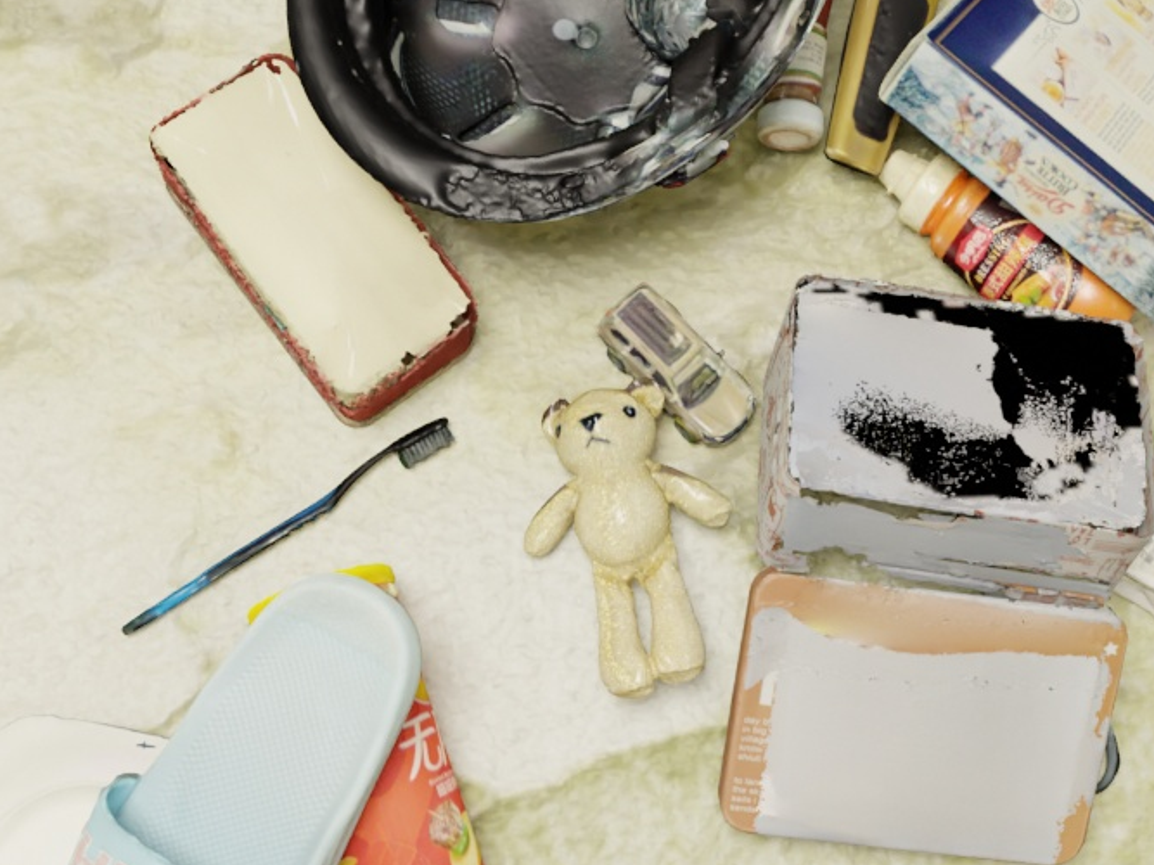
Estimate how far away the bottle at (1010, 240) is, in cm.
81.5
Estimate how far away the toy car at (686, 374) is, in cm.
80.1
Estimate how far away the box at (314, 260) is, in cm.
77.1
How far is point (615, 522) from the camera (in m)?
0.736
